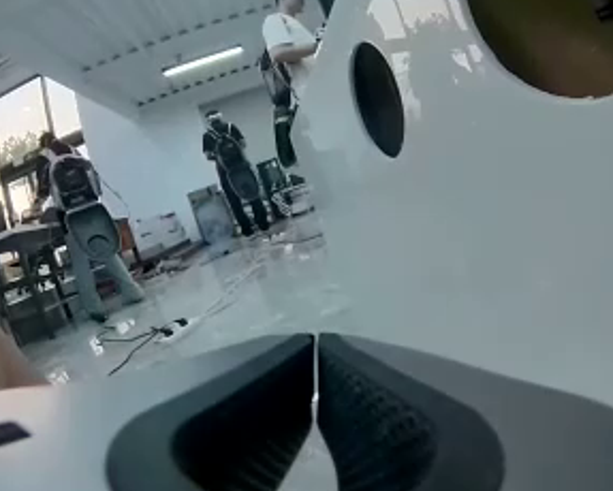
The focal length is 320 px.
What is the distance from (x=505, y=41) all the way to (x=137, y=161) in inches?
191.37

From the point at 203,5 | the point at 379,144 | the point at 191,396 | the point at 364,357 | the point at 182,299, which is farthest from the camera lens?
the point at 203,5

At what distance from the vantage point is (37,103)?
3709mm

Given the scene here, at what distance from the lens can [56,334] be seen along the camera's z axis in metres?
2.008

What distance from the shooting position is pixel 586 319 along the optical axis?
4.74 inches

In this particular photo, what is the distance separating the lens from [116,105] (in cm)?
386.0

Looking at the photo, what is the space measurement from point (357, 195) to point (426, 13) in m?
0.297

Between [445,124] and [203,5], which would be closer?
[445,124]

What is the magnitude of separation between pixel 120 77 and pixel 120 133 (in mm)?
786

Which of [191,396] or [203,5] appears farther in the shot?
[203,5]

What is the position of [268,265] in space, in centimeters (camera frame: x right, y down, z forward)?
(-24.8, 13.3, 210.2)

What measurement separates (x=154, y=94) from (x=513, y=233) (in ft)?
15.856

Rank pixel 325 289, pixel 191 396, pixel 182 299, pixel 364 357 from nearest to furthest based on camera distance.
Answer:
pixel 191 396
pixel 364 357
pixel 325 289
pixel 182 299

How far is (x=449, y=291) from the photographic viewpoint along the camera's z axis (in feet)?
0.854

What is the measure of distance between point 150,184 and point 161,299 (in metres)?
2.750

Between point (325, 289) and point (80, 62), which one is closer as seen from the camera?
point (325, 289)

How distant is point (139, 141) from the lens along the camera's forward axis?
13.424 feet

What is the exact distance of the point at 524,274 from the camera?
0.157 metres

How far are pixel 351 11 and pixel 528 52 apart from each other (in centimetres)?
18.0

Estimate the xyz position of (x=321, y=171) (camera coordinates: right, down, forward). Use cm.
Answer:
(2.9, -14.6, 63.1)

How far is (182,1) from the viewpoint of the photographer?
2.942 meters

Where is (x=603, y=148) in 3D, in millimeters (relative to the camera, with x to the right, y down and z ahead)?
(104, -29, 84)

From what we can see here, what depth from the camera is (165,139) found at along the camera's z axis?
4146mm
